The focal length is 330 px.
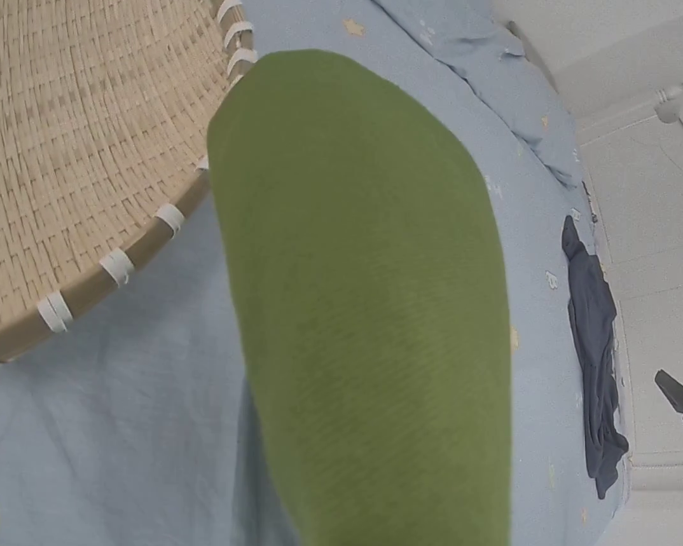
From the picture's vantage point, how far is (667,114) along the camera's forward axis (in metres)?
0.789

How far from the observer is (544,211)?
0.617 meters

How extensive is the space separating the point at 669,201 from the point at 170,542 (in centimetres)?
136.1

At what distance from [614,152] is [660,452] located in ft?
3.518

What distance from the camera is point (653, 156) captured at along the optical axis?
0.815 meters

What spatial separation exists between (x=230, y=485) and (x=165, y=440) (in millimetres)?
45

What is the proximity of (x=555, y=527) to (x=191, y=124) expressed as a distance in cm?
66.3

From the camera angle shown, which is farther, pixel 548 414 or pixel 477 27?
pixel 477 27

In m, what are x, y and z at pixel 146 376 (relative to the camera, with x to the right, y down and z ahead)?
(-0.105, 0.051, 0.161)

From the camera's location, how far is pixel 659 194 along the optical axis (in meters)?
0.777

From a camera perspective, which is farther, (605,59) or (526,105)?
(605,59)

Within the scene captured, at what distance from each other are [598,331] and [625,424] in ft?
1.073

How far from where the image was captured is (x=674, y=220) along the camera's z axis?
717mm

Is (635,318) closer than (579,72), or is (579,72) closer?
(635,318)

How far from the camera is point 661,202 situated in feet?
2.517

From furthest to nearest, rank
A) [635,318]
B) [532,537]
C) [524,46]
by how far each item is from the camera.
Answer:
1. [524,46]
2. [635,318]
3. [532,537]

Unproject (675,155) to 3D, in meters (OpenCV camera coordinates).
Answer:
(1.104, -0.459, 0.747)

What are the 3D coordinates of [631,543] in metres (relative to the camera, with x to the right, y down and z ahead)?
(0.687, 0.666, 0.436)

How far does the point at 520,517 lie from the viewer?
12.02 inches

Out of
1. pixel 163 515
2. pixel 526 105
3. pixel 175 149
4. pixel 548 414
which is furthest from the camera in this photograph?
pixel 526 105

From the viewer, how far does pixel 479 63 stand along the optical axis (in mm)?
520

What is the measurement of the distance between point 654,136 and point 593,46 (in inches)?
28.74

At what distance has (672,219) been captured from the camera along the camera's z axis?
2.370ft
